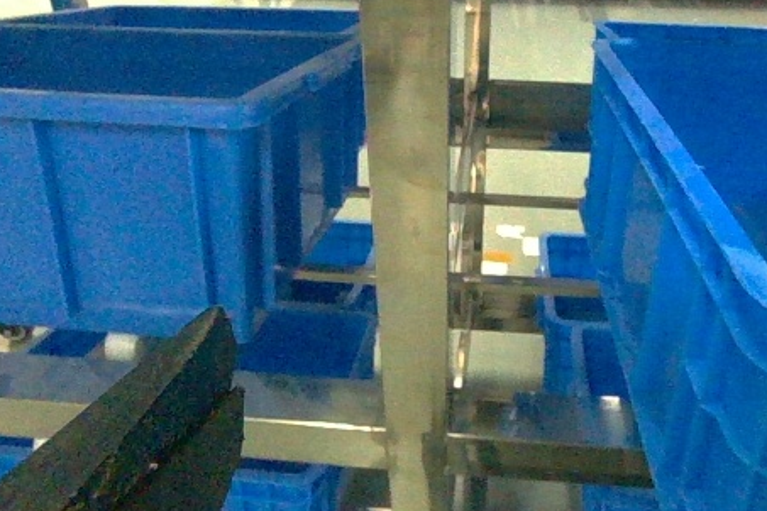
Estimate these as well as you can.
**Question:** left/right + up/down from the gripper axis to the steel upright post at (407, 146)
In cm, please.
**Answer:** Left 3.4 cm and down 7.7 cm.

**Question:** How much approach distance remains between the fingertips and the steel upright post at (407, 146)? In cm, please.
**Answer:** 20.2 cm.

